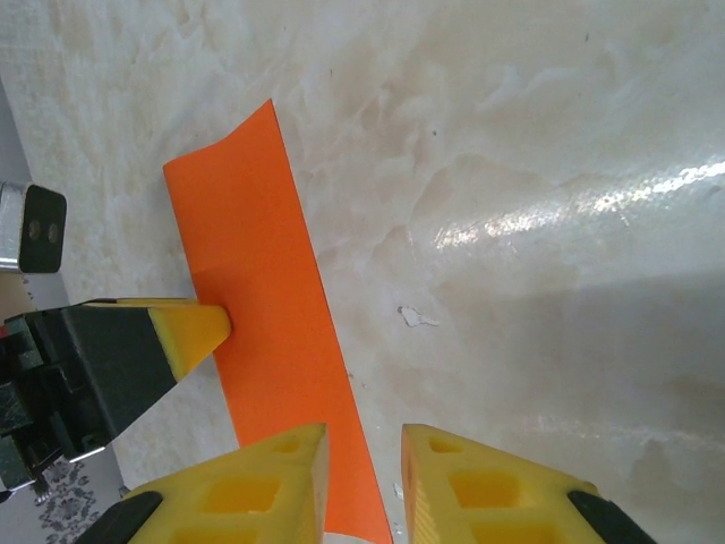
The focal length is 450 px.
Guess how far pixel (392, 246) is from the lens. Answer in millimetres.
150 millimetres
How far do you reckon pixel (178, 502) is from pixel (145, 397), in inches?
5.9 inches
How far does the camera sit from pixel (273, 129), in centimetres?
18.4 centimetres
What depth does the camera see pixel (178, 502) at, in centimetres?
6.1 centimetres
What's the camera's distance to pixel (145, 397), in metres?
0.192 metres
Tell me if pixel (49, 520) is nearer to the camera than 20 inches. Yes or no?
no
